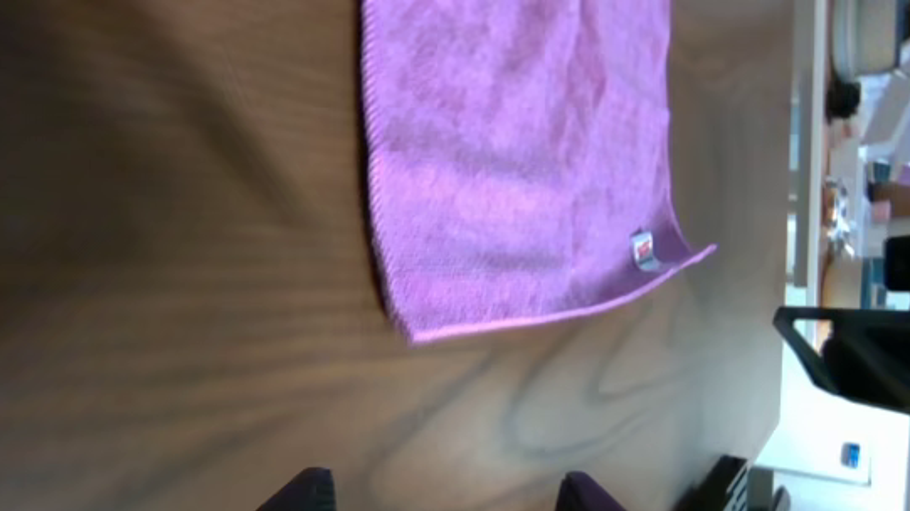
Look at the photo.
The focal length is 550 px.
Prompt: Distance from the jaw tips to the cloth at column 517, row 103 along the approach axis?
[A] 11.8 cm
[B] 19.9 cm
[C] 33.5 cm
Response: [B]

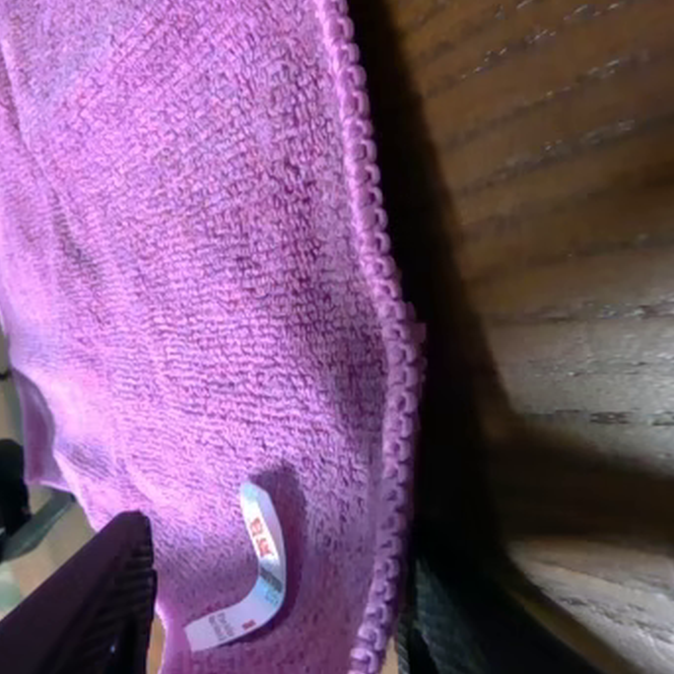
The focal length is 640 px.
Prompt: Distance from the jaw tips to the cloth at column 150, row 99 along the approach axis?
[A] 8.6 cm
[B] 13.2 cm
[C] 3.6 cm
[D] 5.6 cm
Response: [D]

